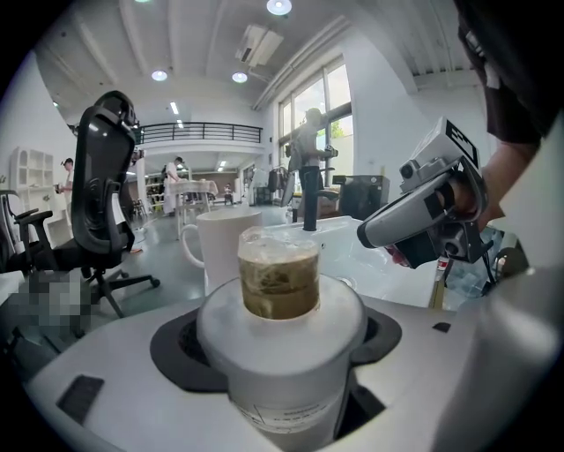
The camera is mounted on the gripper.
For this image, determine the depth of the point at column 375, row 184. In metres, please.

1.39 meters

For this image, determine the depth of the point at column 170, row 286. In metres, please.

0.70 meters

For this image, determine the depth of the point at column 359, row 230. In metres, please.

0.12 meters

